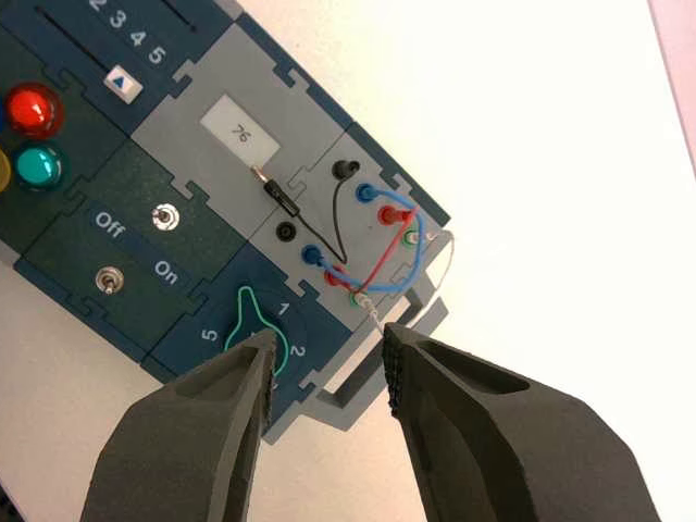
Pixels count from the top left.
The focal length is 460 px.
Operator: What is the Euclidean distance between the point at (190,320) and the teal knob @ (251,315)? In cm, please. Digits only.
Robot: 4.4
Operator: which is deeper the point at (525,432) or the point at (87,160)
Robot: point at (87,160)
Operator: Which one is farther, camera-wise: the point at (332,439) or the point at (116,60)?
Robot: point at (332,439)
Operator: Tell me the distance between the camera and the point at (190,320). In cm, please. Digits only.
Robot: 29.8
